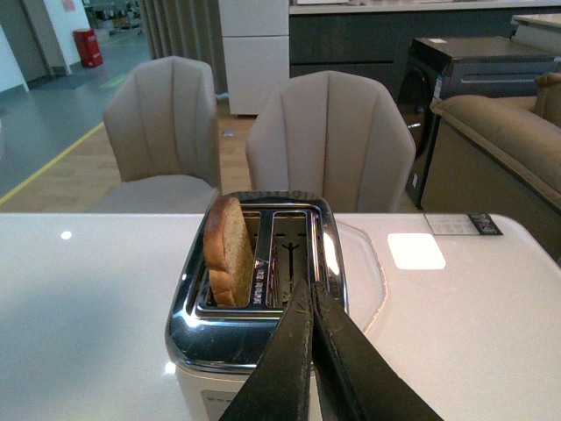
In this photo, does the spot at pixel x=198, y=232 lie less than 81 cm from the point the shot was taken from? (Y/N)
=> Y
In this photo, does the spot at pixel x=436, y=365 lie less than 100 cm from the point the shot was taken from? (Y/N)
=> Y
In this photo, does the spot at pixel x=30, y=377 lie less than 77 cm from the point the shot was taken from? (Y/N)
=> Y
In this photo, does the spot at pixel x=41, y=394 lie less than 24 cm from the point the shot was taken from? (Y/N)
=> N
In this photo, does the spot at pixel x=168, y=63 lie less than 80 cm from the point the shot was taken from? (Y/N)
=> N
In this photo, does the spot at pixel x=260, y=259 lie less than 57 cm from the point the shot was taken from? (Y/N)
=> Y
